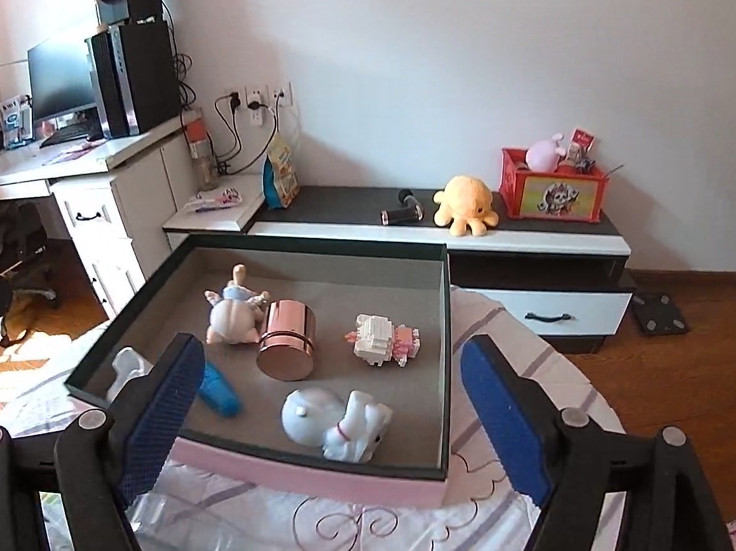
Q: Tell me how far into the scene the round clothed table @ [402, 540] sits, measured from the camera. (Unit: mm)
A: 185 millimetres.
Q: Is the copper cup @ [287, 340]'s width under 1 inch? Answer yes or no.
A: No
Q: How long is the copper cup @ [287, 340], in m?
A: About 0.069 metres.
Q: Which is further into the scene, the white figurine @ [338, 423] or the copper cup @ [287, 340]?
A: The copper cup is further away.
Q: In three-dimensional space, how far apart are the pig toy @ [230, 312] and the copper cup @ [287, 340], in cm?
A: About 6.9 centimetres apart.
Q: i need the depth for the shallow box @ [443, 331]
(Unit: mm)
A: Estimated at 295 millimetres.
